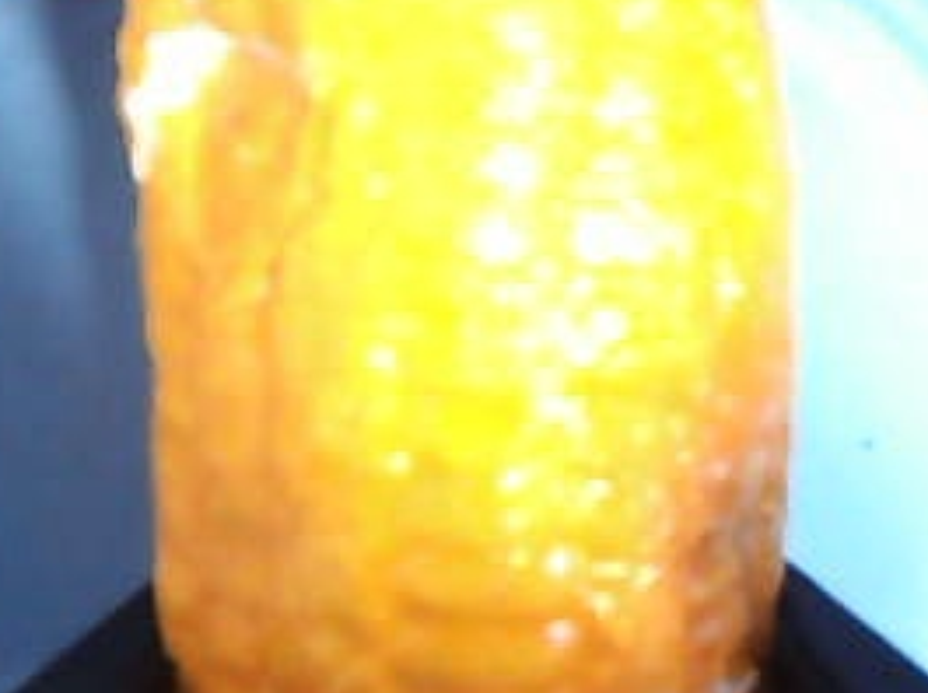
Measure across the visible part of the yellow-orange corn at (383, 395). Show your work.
True span: about 4.1 cm
Edges: (155, 395), (793, 395)
Span in the image = 793 - 155 = 638 px
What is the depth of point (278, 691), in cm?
9.5
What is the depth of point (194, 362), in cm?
9.9
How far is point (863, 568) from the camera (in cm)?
18.7
